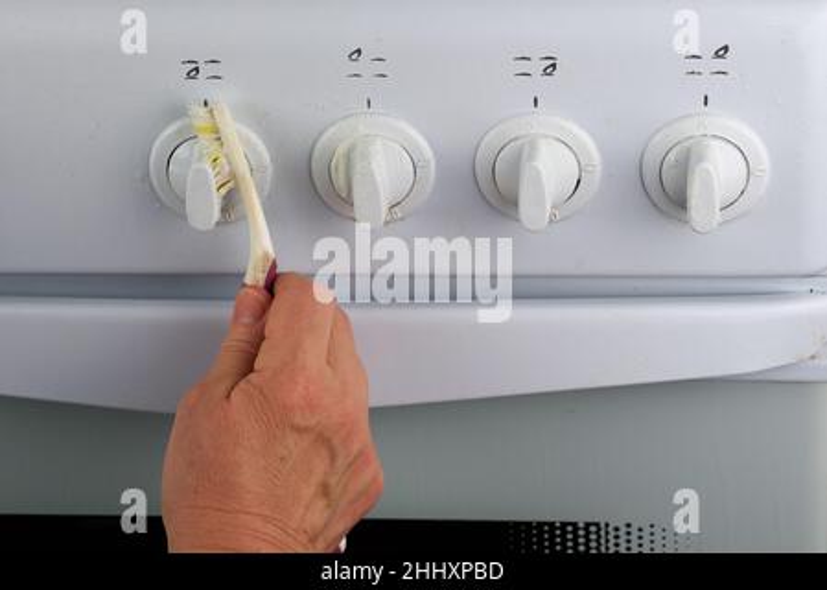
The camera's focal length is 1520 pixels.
**Tell me the distance from the viewpoint to the toothbrush. Tell me briefly.**
Maybe 0.597 m.

**What is the distance between the camera and the surface at x=557, y=161? Tell me briefly.**
Close to 0.591 m.

**How far away does the surface at x=142, y=240 sit from the point where this was shot? Tell me briefly.**
Looks like 0.624 m.

**Depth of the surface at x=358, y=63 from the viewer? Answer in a sentence.**
It's 0.604 m away.

